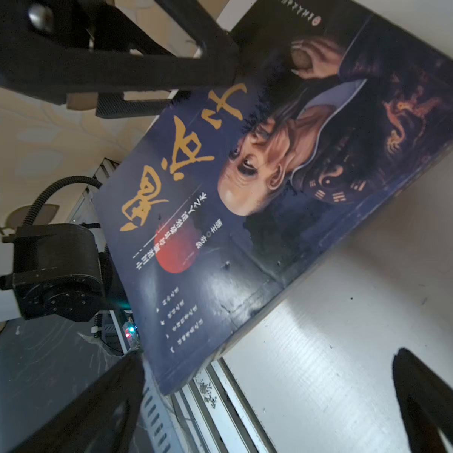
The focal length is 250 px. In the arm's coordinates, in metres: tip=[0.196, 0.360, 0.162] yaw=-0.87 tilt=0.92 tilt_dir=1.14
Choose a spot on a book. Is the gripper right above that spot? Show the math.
Book: pixel (268, 162)
Going straight down, the gripper lands at: (350, 338)
Error right in the image ~ 0.000 m
Error up in the image ~ 0.084 m
Image right, in the arm's axes = (cos(yaw), sin(yaw)) = (cos(-0.87), sin(-0.87)) = (0.645, -0.764)
Image up, in the arm's axes = (-sin(yaw), cos(yaw)) = (0.764, 0.645)
Move = error right * image right + error up * image up = 0.000 * (0.645, -0.764) + 0.084 * (0.764, 0.645) = (0.064, 0.054) m
Target = tip + move = (0.196, 0.360) + (0.064, 0.054) = (0.260, 0.414) m
Length of the move = sqrt(0.064**2 + 0.054**2) = 0.084 m
Lined up (within 0.02 m)? 0.084 >= 0.02, so no
